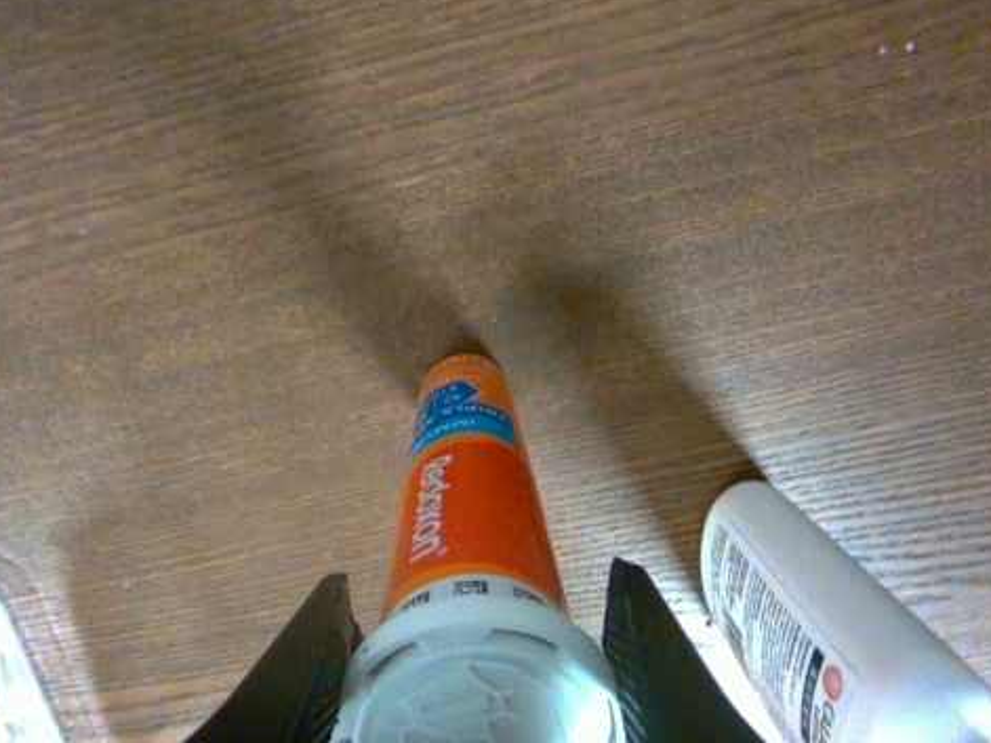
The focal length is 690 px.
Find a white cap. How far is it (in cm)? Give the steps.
Position in the image: (476, 670)
Opposite edges: (348, 670), (609, 670)
Apparent size = 609 - 348 = 261 px
Actual size ≈ 2.9 cm
Distance = focal length × actual size / apparent size = 690 × 2.9 / 261 = 7.7 cm
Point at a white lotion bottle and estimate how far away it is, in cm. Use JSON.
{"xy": [859, 678], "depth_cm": 13.1}
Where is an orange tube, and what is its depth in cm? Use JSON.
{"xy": [472, 514], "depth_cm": 10.1}
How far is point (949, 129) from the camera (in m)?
0.186
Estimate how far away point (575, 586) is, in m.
0.222
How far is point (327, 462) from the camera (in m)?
0.213
